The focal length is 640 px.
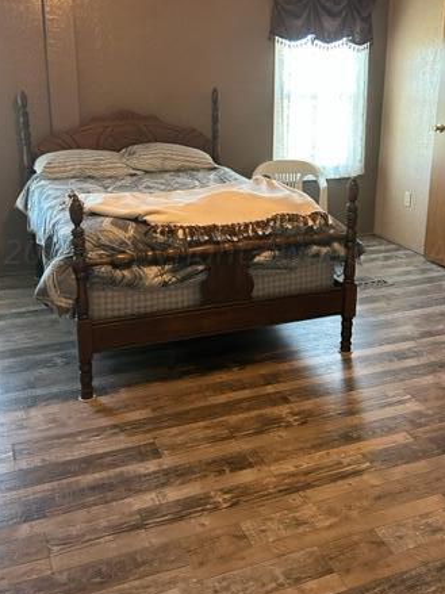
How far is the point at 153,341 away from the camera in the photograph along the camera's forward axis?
293 cm

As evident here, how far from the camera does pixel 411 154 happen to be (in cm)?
495

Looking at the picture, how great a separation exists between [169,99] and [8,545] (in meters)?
3.35

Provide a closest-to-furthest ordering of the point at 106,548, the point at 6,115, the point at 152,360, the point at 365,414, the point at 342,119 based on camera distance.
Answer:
the point at 106,548 < the point at 365,414 < the point at 152,360 < the point at 6,115 < the point at 342,119

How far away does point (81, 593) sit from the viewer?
187cm

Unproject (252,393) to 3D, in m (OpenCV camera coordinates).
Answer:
(0.14, 0.43, 2.91)

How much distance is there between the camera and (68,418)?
2729 millimetres

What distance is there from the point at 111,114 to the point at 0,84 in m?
0.75

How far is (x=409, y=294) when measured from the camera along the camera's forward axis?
4.10 metres

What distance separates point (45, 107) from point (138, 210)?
74.0 inches

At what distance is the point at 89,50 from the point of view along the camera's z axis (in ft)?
14.0

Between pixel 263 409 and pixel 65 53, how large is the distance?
2807mm

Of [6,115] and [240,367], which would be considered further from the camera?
[6,115]

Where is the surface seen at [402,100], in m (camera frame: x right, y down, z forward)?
(1.43, -1.56, 4.97)

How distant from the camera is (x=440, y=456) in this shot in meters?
2.46

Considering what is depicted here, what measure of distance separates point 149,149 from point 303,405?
7.24ft

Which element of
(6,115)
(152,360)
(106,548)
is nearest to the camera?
(106,548)

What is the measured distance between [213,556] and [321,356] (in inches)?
57.2

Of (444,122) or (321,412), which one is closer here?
(321,412)

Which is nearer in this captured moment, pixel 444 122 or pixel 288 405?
pixel 288 405

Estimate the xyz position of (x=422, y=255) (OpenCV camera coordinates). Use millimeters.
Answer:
(1553, -327, 4910)

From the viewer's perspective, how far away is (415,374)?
308cm

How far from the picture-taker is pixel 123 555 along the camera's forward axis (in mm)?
2001
